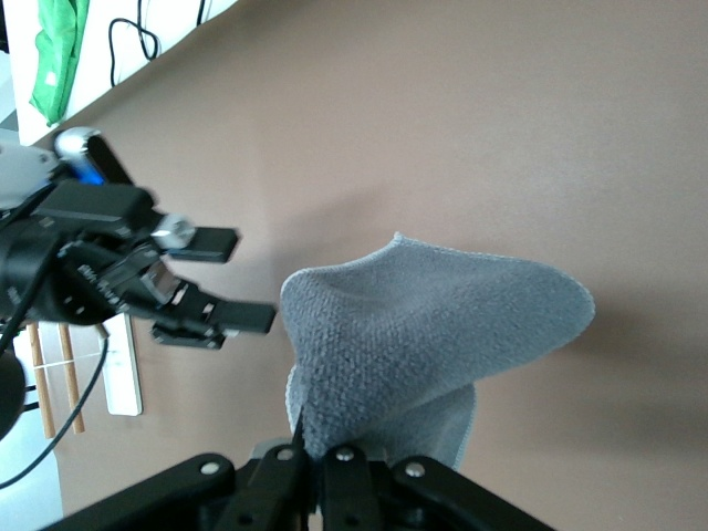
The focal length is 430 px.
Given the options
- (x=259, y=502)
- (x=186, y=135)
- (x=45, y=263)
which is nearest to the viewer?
(x=259, y=502)

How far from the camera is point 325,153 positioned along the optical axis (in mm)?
525

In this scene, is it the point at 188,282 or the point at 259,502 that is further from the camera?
the point at 188,282

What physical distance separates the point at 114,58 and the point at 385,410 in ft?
2.951

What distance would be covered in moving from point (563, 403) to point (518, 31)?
0.345m

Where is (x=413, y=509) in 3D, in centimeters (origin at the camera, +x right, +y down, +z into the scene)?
(1.4, 5.9, 10.4)

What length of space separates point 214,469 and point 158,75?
2.504 feet

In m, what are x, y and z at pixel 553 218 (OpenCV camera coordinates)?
(0.178, -0.044, 0.385)

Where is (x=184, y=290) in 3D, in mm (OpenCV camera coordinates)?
(-163, 22, 403)

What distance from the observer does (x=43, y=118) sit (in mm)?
955

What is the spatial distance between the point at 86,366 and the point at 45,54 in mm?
645

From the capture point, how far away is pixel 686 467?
0.340m

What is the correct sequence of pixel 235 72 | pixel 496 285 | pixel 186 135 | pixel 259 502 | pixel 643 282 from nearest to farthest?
1. pixel 259 502
2. pixel 496 285
3. pixel 643 282
4. pixel 235 72
5. pixel 186 135

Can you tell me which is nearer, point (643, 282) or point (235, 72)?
point (643, 282)

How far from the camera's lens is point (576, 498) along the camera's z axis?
1.262 ft

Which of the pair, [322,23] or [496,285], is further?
[322,23]

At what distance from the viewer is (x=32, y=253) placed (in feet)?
1.068

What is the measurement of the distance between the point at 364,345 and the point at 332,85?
0.450 meters

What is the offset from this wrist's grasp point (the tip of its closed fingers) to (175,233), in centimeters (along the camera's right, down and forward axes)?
(-13.0, -8.6, 16.8)

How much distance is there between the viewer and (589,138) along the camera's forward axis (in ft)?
1.202

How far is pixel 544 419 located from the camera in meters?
0.398

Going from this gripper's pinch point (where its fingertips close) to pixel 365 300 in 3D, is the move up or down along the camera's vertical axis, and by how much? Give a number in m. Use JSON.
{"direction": "up", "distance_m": 0.047}

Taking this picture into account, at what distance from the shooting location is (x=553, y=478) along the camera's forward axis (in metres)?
0.395

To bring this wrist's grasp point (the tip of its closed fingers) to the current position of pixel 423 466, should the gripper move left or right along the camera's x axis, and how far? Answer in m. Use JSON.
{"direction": "right", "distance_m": 0.028}

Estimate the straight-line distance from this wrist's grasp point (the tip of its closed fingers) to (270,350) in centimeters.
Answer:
44.8

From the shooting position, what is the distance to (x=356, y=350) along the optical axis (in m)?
0.137
